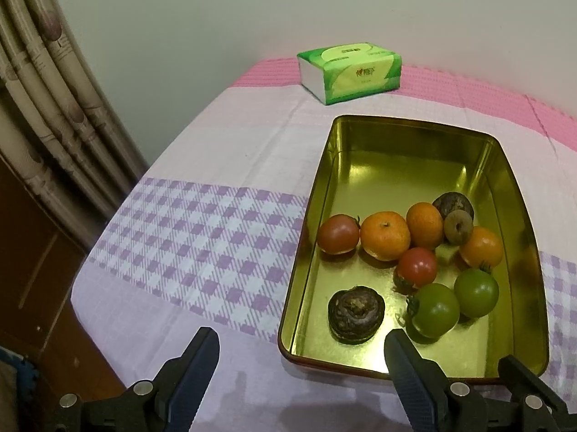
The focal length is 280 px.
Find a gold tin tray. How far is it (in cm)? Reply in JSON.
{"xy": [378, 162], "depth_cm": 27.4}
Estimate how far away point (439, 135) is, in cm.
24.1
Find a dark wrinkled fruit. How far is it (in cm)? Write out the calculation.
Location: (356, 311)
Opposite edges: (356, 286), (356, 343)
Span in pixels = 343 - 286 = 57 px
Physical span: about 3.9 cm
Distance = focal length * physical span / span in pixels = 280 * 3.9 / 57 = 19.2 cm
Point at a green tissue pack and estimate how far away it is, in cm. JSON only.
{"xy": [343, 72], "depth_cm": 31.5}
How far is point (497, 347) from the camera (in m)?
0.166
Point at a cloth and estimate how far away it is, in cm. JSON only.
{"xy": [198, 247], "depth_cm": 25.4}
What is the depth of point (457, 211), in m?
0.183
